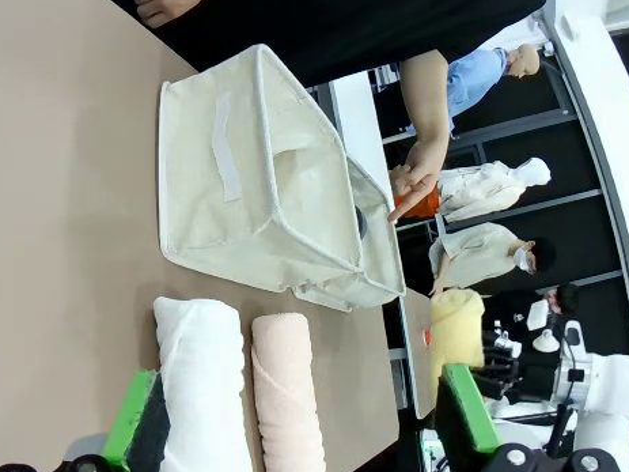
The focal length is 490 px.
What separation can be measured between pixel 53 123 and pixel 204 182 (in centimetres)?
16.8

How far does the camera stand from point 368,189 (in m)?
0.97

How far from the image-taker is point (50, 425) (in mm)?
301

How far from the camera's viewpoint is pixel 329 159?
2.422 feet

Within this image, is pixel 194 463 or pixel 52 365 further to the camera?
pixel 194 463

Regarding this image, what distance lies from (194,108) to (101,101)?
112 millimetres

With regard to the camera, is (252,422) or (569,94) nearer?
(252,422)

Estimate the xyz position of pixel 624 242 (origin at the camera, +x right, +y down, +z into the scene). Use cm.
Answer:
(252.1, 4.6, 345.6)

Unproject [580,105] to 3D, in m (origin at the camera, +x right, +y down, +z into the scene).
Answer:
(2.372, -1.158, 3.834)

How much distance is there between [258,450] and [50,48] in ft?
1.62

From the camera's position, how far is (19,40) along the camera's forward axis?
1.128 feet

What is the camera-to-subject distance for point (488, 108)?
4286mm

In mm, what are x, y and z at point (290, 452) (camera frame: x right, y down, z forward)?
(-27, 251, 535)

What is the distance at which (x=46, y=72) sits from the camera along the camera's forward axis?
0.37m

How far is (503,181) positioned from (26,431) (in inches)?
135.13

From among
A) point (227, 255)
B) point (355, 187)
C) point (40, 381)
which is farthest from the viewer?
point (355, 187)

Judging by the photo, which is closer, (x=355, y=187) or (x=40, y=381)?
(x=40, y=381)

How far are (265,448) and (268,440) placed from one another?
0.01 metres

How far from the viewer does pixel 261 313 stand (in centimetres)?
64.7

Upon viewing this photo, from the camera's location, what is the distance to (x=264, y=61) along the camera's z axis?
20.70 inches

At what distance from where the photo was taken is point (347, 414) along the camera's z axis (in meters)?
0.84

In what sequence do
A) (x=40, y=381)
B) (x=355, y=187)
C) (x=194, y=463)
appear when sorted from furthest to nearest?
(x=355, y=187), (x=194, y=463), (x=40, y=381)

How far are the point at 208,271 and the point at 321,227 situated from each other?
0.723ft
